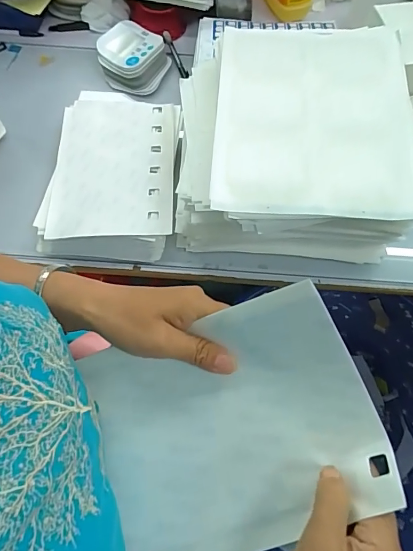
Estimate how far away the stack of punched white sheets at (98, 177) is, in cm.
57.6
